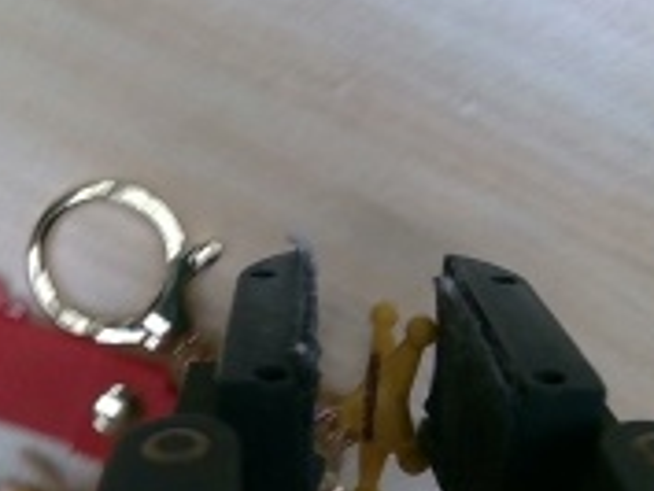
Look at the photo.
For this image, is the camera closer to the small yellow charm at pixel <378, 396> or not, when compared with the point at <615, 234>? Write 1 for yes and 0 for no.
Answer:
1
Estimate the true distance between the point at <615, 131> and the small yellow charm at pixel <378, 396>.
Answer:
It comes to 61 millimeters.
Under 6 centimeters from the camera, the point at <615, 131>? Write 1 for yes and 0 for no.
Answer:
0
